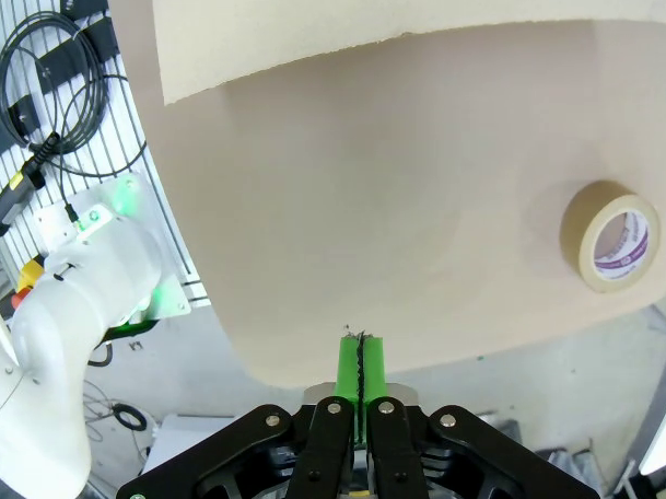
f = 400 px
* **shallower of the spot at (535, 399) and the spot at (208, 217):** spot at (208, 217)
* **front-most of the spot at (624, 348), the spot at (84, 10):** spot at (84, 10)
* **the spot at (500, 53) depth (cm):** 30.5
